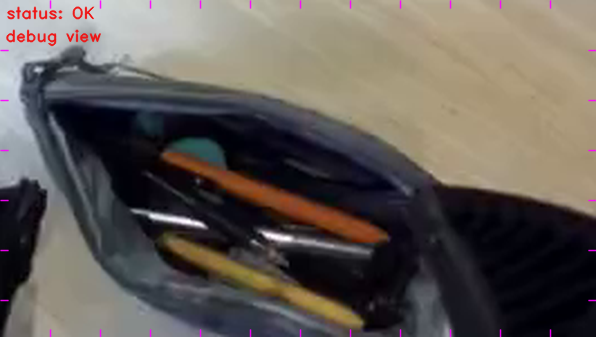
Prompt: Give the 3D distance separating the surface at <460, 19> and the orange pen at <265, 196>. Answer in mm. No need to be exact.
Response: approx. 143 mm

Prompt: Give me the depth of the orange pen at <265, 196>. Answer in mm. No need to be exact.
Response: approx. 389 mm

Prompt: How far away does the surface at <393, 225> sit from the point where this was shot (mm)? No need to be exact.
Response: approx. 378 mm

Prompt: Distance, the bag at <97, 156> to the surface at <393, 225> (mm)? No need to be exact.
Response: approx. 140 mm

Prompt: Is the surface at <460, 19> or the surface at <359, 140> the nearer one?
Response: the surface at <359, 140>

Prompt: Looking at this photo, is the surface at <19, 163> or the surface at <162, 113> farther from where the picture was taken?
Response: the surface at <19, 163>

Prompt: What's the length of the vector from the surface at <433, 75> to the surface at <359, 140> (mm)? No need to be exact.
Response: approx. 90 mm

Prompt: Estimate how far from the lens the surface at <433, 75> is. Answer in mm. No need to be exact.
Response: approx. 431 mm

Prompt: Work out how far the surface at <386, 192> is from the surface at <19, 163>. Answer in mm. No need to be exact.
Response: approx. 220 mm

